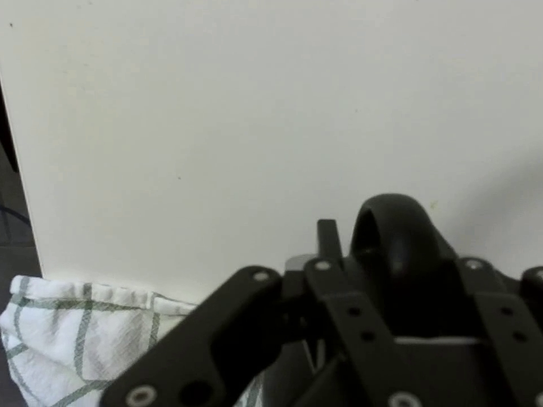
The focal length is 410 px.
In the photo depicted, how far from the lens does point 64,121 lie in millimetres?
202

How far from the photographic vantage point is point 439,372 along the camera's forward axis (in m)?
0.09

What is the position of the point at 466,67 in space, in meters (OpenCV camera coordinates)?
(0.092, -0.064, 0.191)

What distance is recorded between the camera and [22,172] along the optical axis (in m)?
0.21

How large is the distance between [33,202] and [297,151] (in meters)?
0.13

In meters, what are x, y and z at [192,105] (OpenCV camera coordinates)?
(-0.037, -0.046, 0.199)

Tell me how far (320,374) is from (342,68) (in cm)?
14.7

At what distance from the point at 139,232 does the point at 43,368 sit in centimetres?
9.4

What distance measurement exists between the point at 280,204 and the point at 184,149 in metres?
0.06

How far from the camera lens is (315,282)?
11.7 cm

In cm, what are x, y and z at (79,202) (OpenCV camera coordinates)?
(-9.6, 0.0, 21.5)

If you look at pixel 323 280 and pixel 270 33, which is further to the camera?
pixel 270 33

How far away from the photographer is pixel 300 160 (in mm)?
207

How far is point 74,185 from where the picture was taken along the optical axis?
0.21 m

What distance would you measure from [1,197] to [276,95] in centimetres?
103.9

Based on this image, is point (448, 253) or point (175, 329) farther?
point (448, 253)

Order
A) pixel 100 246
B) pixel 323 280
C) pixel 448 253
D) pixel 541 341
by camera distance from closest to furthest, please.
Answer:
pixel 541 341 → pixel 323 280 → pixel 448 253 → pixel 100 246

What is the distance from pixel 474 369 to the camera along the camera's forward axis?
0.279 ft

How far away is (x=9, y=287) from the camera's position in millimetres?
1119

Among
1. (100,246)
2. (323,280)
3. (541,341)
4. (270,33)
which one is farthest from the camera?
(100,246)

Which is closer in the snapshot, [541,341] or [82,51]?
[541,341]

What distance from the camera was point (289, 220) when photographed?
217 mm

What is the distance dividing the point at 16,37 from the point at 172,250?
0.392ft
